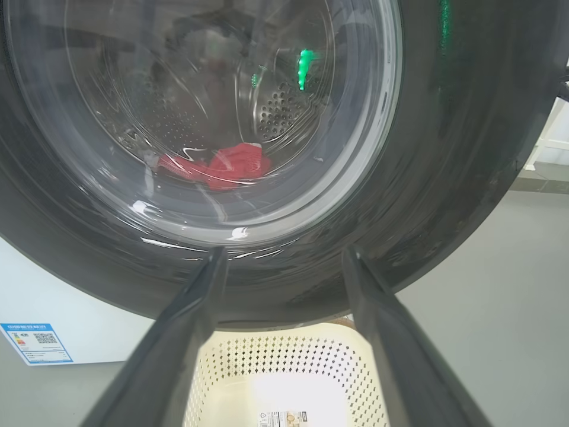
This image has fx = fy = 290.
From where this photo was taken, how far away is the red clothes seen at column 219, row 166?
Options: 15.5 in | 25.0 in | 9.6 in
15.5 in
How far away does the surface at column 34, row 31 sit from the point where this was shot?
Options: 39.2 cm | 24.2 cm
24.2 cm
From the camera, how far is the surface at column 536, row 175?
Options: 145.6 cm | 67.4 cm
145.6 cm
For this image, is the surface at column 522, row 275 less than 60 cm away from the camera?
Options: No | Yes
No
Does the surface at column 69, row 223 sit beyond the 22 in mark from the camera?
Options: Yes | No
No
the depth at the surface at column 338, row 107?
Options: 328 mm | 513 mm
328 mm
